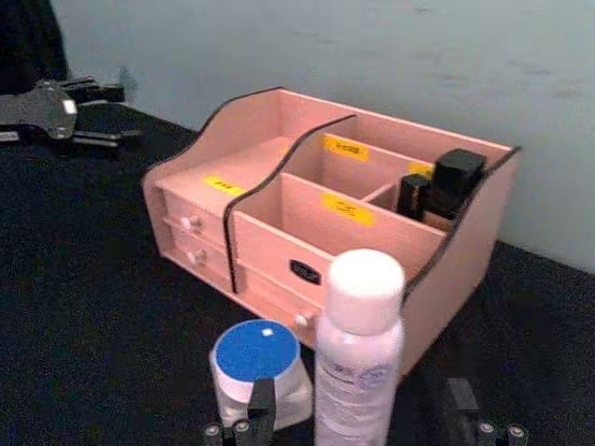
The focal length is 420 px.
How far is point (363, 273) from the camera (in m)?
0.187
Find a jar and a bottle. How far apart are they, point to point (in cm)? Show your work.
Jar: pixel (258, 367), depth ≈ 25.6 cm
Bottle: pixel (359, 367), depth ≈ 19.8 cm
Gap in the image plane ≈ 6.1 cm
Depth gap = 25.6 - 19.8 = 5.8 cm
Total distance = √(gap in the image plane² + depth gap²) = √(6.1² + 5.8²) = 8.4 cm
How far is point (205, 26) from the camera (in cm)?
62.5
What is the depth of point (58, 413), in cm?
28.5
